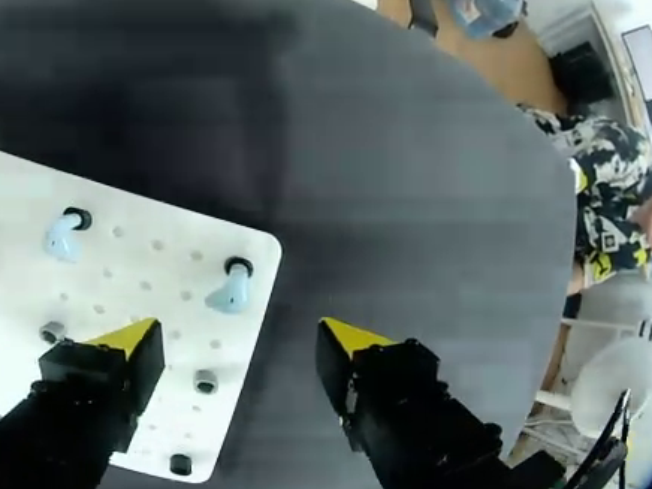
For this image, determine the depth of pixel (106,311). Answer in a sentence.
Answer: The distance from the camera to pixel (106,311) is 122 mm.
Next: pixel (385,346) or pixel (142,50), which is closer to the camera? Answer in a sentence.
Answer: The nearer to the camera, of pixel (385,346) and pixel (142,50), is pixel (385,346).
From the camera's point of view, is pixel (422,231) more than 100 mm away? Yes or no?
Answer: yes
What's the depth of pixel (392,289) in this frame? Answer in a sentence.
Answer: Pixel (392,289) sits 192 mm from the camera.
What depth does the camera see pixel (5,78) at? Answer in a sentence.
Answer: From where the picture was taken, pixel (5,78) is about 93 mm away.
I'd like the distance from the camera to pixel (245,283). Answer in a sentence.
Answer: From the look of it, pixel (245,283) is 133 mm from the camera.
